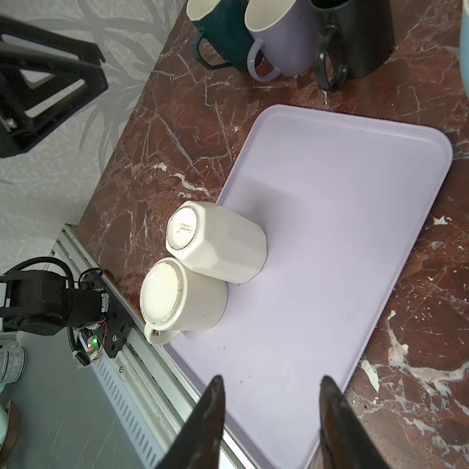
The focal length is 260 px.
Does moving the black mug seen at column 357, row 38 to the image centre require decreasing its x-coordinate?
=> yes
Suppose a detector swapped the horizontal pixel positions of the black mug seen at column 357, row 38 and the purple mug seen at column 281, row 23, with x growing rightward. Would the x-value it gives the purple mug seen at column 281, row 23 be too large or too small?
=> too large
